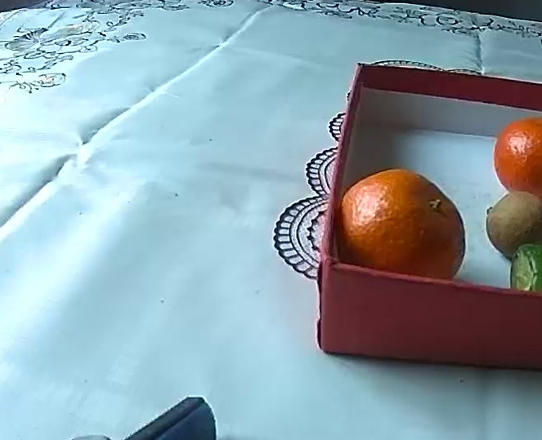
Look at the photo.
Prompt: Say how far pixel (482, 80) is from pixel (259, 135).
Options: 3 inches | 5 inches
Response: 5 inches

Prompt: quick check: pixel (477, 200) or pixel (468, 131) closer to cam?
Options: pixel (477, 200) | pixel (468, 131)
Response: pixel (477, 200)

Prompt: which one closer to camera, pixel (259, 135) or pixel (173, 356)?
Options: pixel (259, 135) | pixel (173, 356)
Response: pixel (173, 356)

Prompt: Now find how far pixel (468, 131) is from pixel (477, 200). In inches, please. Round it.
Response: 3 inches

Prompt: how far is it pixel (364, 200) to pixel (173, 356)
Options: 2 inches | 3 inches | 6 inches
Response: 3 inches

Prompt: Has pixel (482, 80) got more than 5 inches of space between it and the camera?
Options: No | Yes
Response: Yes

Prompt: Say whether pixel (51, 73) is located less than 10 inches from the camera that shot this.
Options: No | Yes
Response: No

Prompt: I need to know: is pixel (364, 200) over 3 inches from the camera?
Options: Yes | No
Response: Yes

